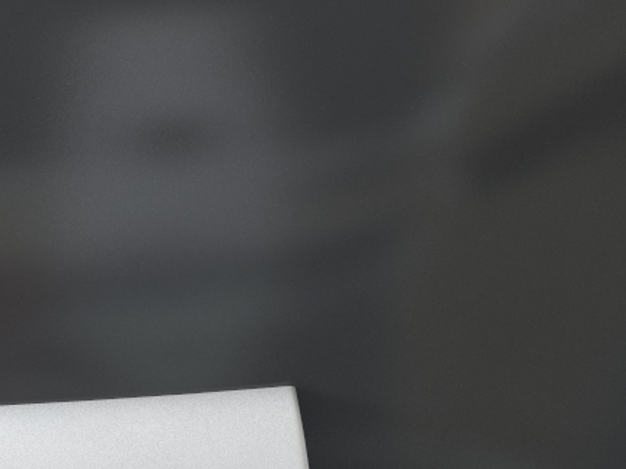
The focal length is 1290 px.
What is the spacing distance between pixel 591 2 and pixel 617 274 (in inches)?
3.1

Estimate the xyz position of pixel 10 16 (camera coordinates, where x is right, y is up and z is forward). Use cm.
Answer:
(-8, 5, 32)

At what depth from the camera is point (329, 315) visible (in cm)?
36

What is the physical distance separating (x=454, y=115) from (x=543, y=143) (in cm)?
3

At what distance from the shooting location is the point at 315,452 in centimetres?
38

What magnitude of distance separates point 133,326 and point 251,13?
3.6 inches

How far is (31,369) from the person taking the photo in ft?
1.17

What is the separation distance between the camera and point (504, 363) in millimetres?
378

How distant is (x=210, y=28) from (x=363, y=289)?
0.28 feet

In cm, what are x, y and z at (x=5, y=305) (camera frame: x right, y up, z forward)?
(-8, -2, 35)

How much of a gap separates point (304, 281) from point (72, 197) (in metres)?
0.07

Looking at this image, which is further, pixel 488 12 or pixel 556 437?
pixel 556 437

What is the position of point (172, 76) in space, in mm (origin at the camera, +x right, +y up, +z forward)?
(-36, 40, 331)

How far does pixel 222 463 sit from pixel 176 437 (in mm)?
14

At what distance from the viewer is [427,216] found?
1.16 feet

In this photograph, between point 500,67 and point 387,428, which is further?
point 387,428

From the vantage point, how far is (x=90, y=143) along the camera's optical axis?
33cm

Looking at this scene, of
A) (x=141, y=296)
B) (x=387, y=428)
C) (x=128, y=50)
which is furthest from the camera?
(x=387, y=428)

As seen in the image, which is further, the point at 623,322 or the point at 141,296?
the point at 623,322

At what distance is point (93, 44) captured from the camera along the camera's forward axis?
32 cm

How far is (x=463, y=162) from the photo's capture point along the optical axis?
0.35m

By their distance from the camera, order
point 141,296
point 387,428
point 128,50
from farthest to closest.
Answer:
point 387,428 → point 141,296 → point 128,50

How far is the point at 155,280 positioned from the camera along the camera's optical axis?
0.35 m
